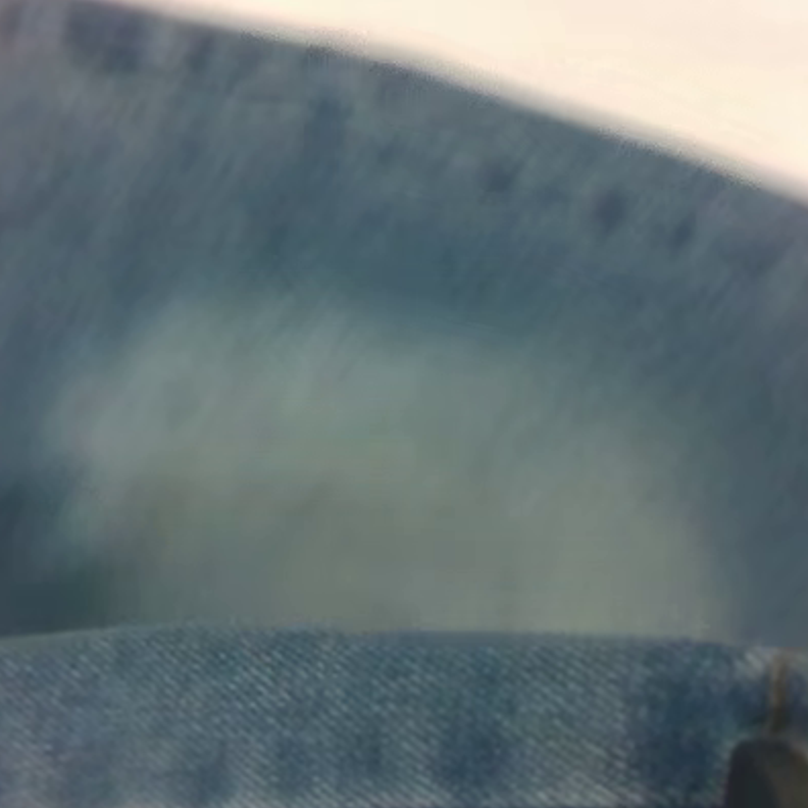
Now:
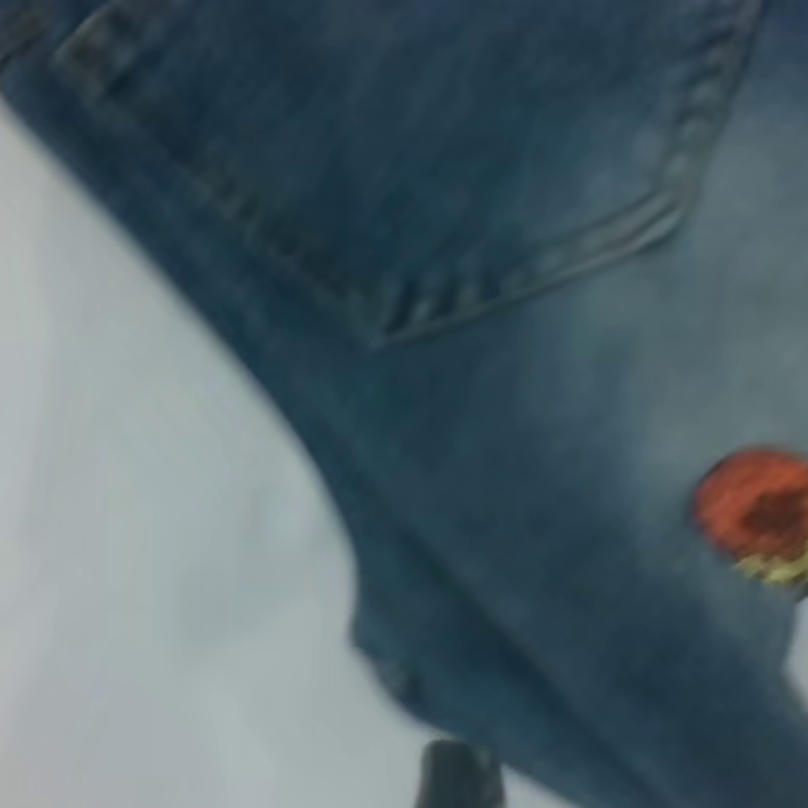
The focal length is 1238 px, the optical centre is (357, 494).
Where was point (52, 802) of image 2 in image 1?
out of view
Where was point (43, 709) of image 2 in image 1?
out of view
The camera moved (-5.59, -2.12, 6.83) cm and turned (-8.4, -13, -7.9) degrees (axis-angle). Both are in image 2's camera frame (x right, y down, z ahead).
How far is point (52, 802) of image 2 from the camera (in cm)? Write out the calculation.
Same point in image 1: out of view, so can't triangulate
Depth by eye ≈ 29.8 cm
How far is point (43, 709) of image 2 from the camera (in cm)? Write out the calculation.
Same point in image 1: out of view, so can't triangulate
Depth by eye ≈ 30.7 cm
